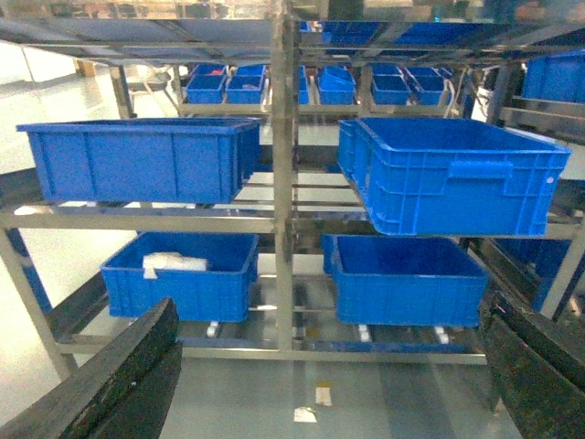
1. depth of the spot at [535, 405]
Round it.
8 cm
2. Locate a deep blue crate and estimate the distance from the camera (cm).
[138, 160], 81 cm
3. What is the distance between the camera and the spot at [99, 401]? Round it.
7 cm
